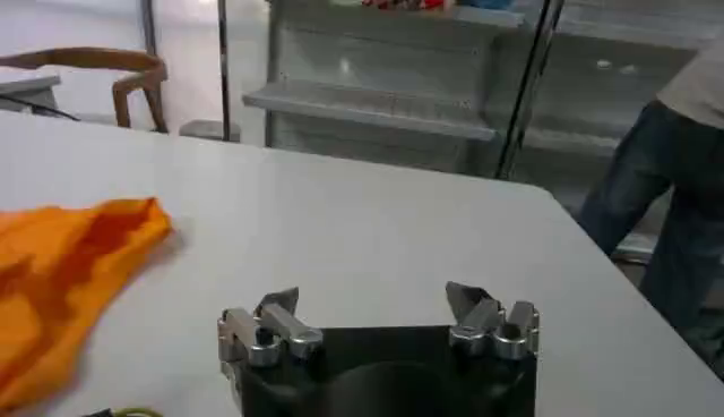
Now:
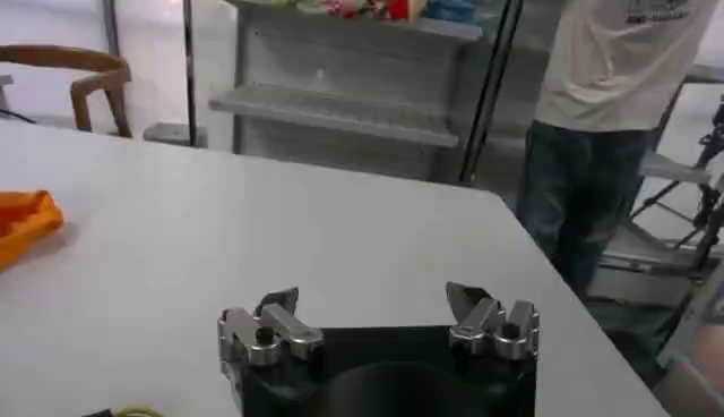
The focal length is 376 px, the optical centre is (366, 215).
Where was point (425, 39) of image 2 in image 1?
[460, 28]
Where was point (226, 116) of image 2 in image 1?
[259, 112]
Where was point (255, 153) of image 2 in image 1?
[286, 147]
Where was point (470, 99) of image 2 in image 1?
[507, 90]
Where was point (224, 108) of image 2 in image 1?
[257, 103]
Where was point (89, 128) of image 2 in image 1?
[129, 125]
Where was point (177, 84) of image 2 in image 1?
[211, 81]
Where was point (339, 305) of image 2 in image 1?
[385, 305]
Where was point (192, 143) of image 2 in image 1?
[226, 138]
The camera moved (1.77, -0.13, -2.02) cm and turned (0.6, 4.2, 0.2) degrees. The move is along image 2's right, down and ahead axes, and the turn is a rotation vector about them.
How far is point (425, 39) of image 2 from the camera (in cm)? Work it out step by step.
Match in image 1: (460, 28)
Lens distortion: small
Without the rotation = (460, 28) rotated by (-0.6, -4.2, -0.2) degrees = (430, 35)
Parallax in x = 430 - 425 = 5 px, too small to triangulate
Depth by eye ~ 153.2 cm
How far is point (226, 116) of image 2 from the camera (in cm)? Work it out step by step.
Match in image 1: (259, 112)
Lens distortion: small
Without the rotation = (259, 112) rotated by (-0.6, -4.2, -0.2) degrees = (229, 114)
Parallax in x = 229 - 226 = 3 px, too small to triangulate
Depth by eye ~ 165.8 cm
